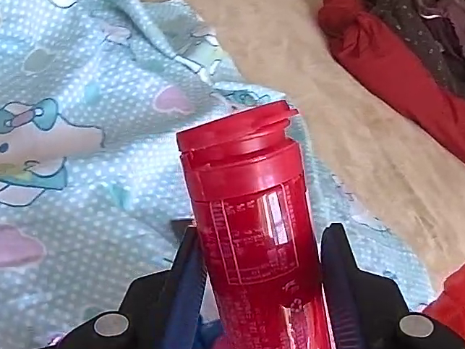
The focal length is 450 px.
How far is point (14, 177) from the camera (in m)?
0.215
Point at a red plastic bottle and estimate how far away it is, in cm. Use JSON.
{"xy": [241, 161], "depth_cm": 10.0}
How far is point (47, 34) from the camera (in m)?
0.314
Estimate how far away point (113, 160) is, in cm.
26.5
